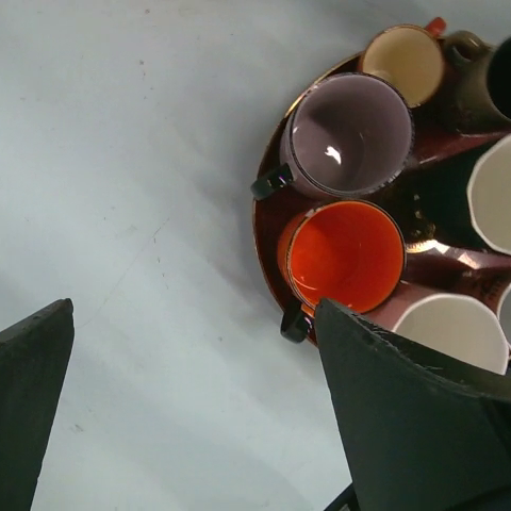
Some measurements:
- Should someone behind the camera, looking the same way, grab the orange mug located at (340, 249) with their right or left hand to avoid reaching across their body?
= right
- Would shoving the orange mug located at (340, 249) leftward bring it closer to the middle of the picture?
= yes
